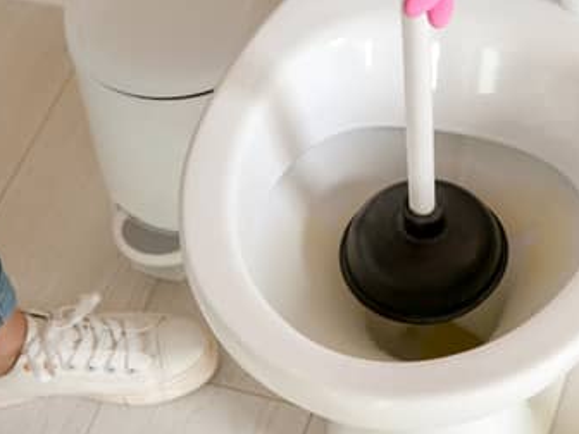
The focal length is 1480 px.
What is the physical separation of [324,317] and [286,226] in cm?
8

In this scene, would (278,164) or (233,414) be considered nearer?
(278,164)

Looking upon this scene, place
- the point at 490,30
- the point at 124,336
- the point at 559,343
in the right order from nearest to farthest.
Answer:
the point at 559,343 → the point at 490,30 → the point at 124,336

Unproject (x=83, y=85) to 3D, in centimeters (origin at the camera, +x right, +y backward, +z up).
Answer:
(-19, -139, 12)

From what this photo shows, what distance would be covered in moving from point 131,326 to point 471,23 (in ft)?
1.62

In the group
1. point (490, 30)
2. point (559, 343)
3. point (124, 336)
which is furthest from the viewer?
point (124, 336)

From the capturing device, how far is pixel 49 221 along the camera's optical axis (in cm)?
164

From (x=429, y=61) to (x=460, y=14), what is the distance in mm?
122

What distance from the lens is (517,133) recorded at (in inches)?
48.9

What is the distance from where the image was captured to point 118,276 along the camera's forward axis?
5.20ft

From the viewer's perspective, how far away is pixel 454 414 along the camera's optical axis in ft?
3.30

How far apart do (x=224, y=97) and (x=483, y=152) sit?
248mm

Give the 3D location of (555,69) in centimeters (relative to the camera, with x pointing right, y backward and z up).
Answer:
(21, -117, 12)

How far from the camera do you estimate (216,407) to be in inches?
58.1

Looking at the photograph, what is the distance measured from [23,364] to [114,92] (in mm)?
289

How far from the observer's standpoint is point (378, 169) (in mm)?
1295

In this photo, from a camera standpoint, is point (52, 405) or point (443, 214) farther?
point (52, 405)

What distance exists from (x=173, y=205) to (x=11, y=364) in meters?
0.22

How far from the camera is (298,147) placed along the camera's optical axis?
1238 millimetres

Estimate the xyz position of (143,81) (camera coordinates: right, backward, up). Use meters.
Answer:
(-0.13, -1.34, 0.12)

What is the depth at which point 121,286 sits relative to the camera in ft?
5.17

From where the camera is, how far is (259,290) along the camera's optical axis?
1.15 meters

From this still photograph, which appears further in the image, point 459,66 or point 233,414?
point 233,414
